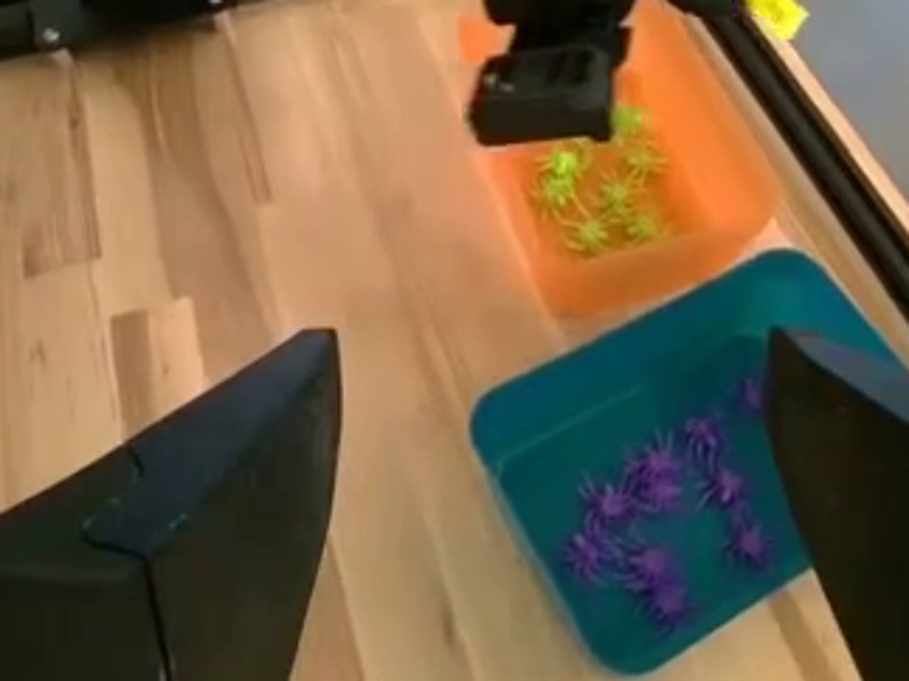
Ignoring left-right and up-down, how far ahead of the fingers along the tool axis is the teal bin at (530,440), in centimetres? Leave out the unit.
27.9
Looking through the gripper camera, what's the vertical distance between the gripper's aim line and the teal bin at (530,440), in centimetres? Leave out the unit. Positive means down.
20.5
